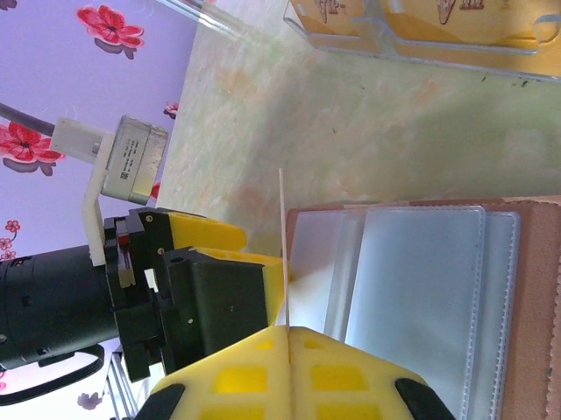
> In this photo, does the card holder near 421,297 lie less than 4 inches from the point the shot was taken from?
No.
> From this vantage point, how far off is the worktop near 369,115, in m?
0.192 meters.
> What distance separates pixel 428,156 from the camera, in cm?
15.3 centimeters.
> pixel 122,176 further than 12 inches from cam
No.
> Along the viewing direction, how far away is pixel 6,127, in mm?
571 millimeters.
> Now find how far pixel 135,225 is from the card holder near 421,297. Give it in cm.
16.3 centimeters.
